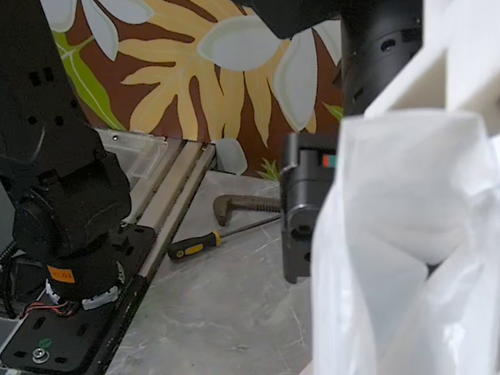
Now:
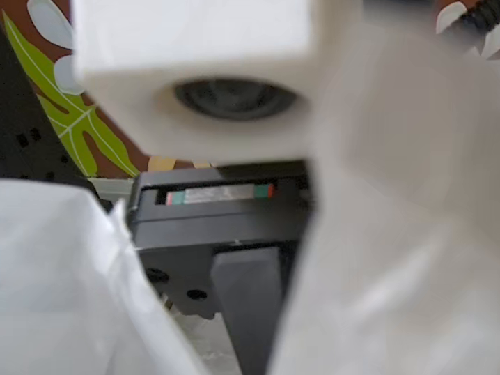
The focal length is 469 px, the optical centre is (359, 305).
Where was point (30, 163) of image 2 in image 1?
[38, 103]
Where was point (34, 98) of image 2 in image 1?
[49, 35]
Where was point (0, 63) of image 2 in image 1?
out of view
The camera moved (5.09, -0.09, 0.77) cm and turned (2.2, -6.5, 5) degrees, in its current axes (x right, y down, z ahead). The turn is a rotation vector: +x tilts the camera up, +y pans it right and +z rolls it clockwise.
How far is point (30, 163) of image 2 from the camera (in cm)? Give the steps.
Same point in image 1: (38, 103)
Lens distortion: small, but non-square pixels can throw off triangulation
Depth ≈ 36.3 cm
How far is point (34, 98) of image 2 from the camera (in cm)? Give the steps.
Same point in image 1: (49, 35)
Lens distortion: small, but non-square pixels can throw off triangulation
Depth ≈ 35.4 cm
